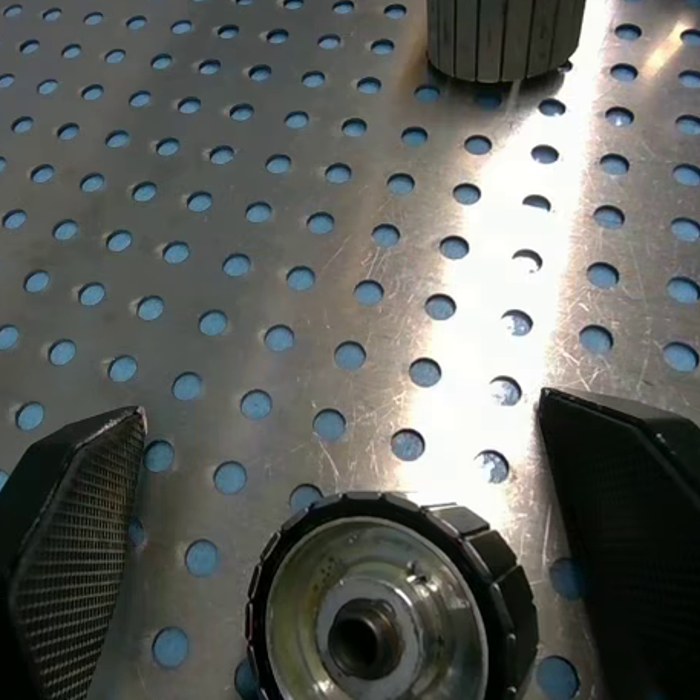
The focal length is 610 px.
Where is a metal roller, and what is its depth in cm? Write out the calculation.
Pixel: (504, 22)
Opposite edges: (429, 23), (581, 23)
Size in the image = 581 - 429 = 152 px
Physical size ≈ 3.3 cm
Distance from the camera = focal length · physical size / size in the image = 610 · 3.3 / 152 = 13.2 cm
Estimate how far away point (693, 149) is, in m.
0.13
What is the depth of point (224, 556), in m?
0.10
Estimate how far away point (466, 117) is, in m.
0.14
